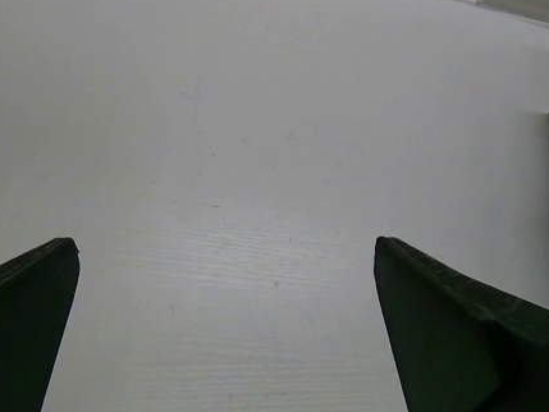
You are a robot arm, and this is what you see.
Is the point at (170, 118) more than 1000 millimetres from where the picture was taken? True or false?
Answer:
False
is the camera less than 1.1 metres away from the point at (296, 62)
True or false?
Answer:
True
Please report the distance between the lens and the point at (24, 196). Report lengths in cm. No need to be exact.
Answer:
Around 35 centimetres
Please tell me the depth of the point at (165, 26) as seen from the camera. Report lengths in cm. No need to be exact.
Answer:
Around 42 centimetres
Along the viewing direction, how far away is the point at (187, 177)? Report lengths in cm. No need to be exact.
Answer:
Around 40 centimetres
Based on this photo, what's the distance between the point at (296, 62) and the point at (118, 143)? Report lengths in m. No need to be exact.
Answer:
Around 0.19 metres
